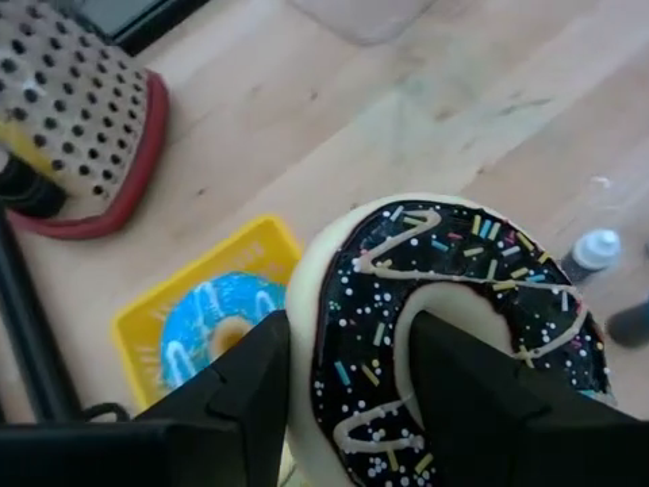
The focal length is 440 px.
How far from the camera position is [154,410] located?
2.39 inches

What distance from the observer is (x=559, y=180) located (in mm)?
277

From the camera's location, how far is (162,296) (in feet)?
0.835

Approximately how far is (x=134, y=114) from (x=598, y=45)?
0.330 m

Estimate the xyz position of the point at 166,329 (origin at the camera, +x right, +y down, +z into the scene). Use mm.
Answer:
(-88, 48, 240)

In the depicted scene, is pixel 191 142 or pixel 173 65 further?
pixel 173 65

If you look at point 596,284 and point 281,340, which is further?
point 596,284

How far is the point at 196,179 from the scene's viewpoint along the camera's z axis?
13.33 inches

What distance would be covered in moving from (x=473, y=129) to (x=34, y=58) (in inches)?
11.01

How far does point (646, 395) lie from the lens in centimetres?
23.1

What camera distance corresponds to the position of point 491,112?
0.303 m

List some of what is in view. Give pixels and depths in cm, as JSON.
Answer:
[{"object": "chocolate donut", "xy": [373, 311], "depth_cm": 9.2}, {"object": "yellow basket", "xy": [146, 326], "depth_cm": 25.7}]

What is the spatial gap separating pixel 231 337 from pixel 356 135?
6.77 inches

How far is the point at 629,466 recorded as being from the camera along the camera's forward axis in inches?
1.66

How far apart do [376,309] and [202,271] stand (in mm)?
179

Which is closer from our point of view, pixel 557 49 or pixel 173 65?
pixel 557 49

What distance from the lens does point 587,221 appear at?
26.5cm

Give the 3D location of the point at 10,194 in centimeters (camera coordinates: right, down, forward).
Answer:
(-21.9, -3.4, 29.4)
